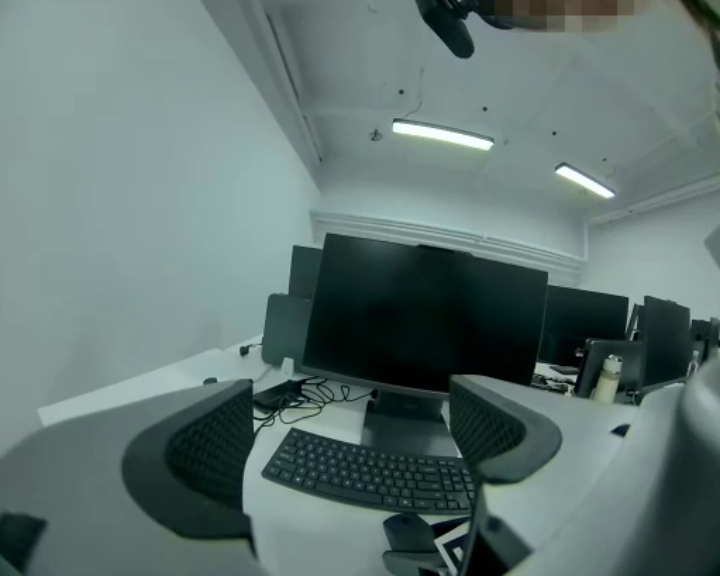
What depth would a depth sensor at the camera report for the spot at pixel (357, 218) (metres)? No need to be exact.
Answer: 3.3m
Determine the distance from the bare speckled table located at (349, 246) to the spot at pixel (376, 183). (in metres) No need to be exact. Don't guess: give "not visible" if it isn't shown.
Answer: not visible
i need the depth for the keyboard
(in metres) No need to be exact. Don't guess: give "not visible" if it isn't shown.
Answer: 0.3m
